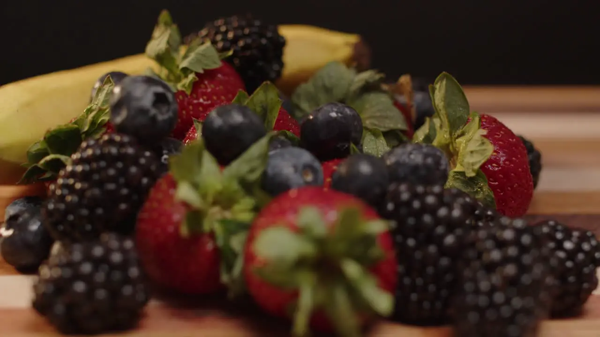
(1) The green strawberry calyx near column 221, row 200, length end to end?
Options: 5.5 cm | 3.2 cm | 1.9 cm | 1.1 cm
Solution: 3.2 cm
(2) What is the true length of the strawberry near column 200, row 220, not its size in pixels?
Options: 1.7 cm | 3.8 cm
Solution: 3.8 cm
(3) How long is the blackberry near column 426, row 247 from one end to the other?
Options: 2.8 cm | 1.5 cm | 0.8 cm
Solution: 2.8 cm
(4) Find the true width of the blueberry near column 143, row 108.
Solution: 1.6 cm
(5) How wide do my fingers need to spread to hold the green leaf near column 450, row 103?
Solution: 0.8 cm
